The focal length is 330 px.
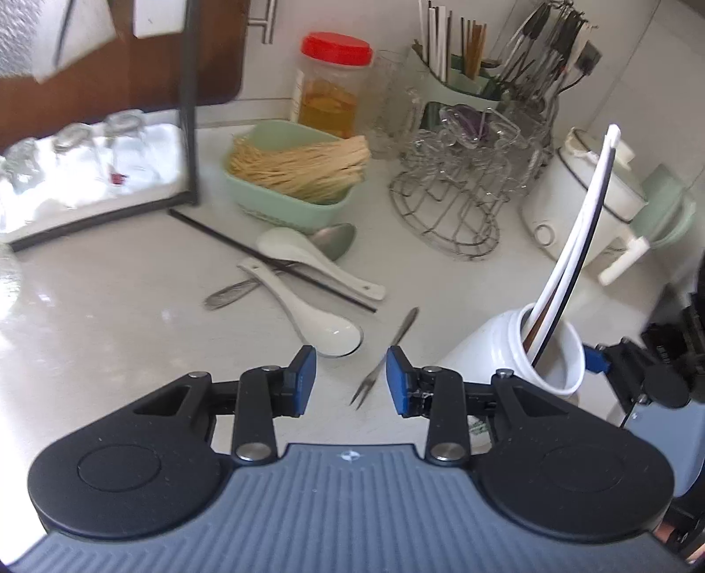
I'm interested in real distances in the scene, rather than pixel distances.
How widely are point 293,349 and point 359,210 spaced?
0.649ft

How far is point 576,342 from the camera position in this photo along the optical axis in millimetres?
195

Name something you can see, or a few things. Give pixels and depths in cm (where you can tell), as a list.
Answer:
- white cooker (581, 199)
- red-lidded jar (333, 84): 36.0 cm
- metal spoon (333, 240): 33.0 cm
- small metal fork (374, 374): 27.5 cm
- black chopstick (273, 260): 31.0 cm

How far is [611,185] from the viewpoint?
1.114 feet

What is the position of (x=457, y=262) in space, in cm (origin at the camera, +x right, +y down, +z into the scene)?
(12.9, -1.7, 38.9)

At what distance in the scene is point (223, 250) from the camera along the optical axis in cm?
30.8

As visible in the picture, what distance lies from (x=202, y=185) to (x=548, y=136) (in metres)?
0.530

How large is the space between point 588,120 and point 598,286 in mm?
709

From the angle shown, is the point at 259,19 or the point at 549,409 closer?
the point at 549,409

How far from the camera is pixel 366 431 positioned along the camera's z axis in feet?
0.799

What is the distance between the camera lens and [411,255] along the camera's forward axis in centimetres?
37.5

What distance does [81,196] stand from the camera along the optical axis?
0.890 feet

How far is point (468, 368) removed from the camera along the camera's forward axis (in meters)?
0.207

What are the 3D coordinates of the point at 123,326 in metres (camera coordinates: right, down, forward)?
(-0.196, 0.043, 0.232)

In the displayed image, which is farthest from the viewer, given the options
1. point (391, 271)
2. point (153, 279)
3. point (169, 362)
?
point (391, 271)

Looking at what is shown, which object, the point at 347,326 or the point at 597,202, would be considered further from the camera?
the point at 347,326

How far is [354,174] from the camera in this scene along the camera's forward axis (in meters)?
0.314

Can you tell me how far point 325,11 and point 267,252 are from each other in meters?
0.343
